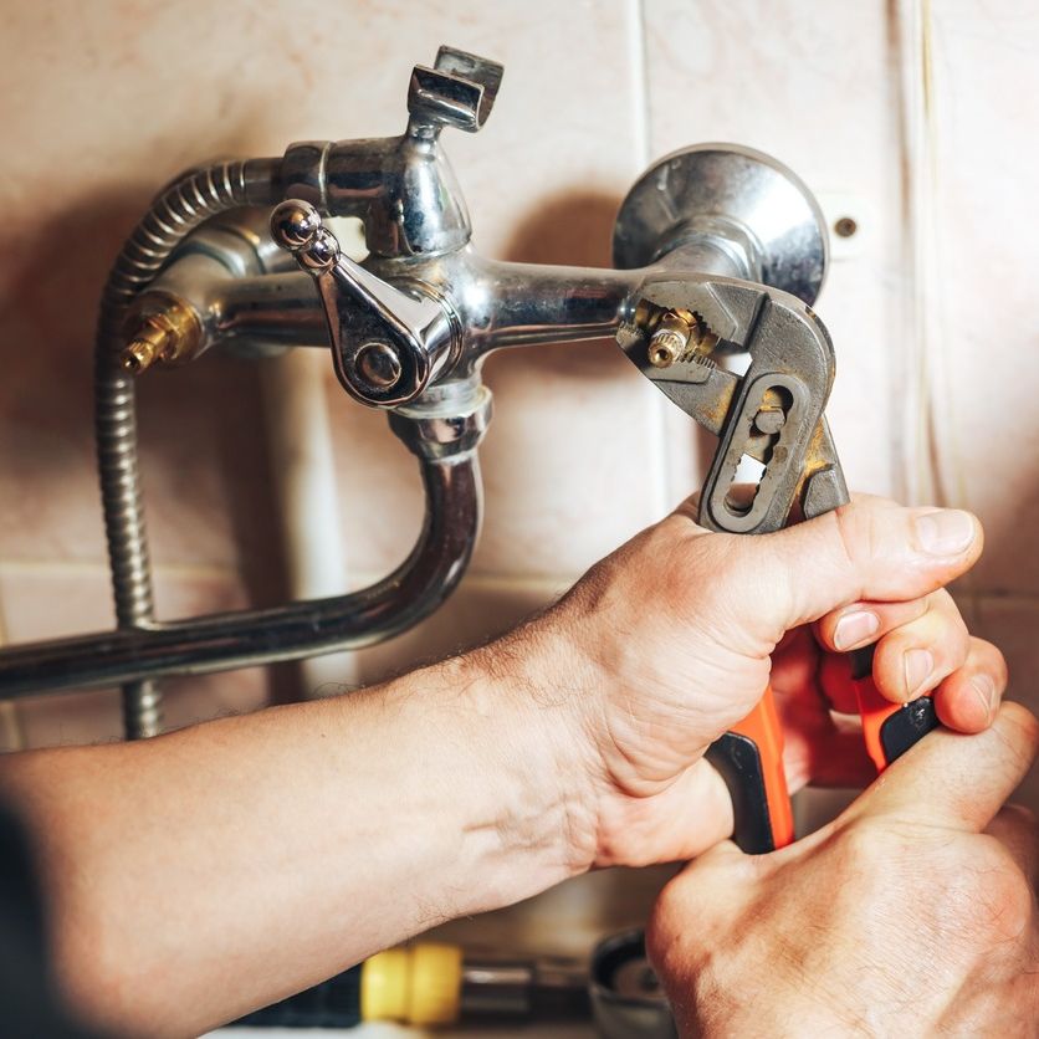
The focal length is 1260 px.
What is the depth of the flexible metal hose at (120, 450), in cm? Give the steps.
Edge pixels: (248, 162), (127, 738)
Real span: about 25.4 cm
Apparent span = sqrt((248 - 127)^2 + (738 - 162)^2) = 589 px
Distance from the camera = focal length * real span / apparent span = 1260 * 25.4 / 589 = 54.3 cm
